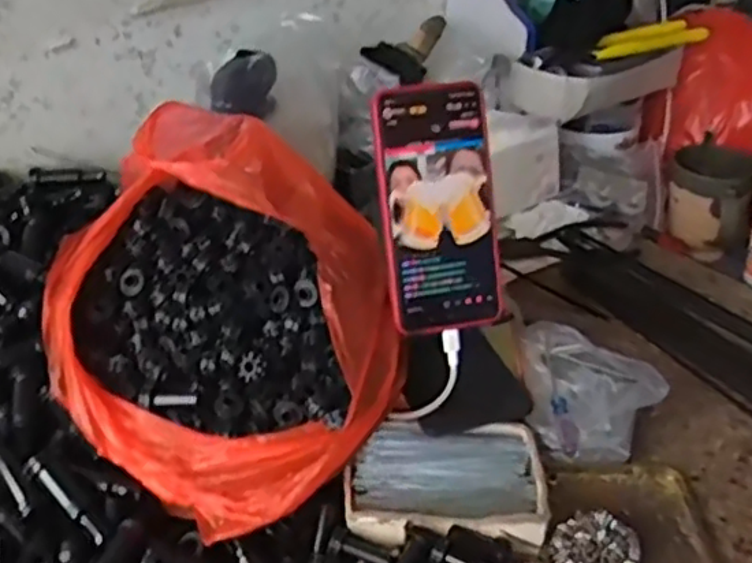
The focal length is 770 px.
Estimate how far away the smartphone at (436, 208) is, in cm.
50.7
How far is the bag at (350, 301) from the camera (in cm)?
50.8
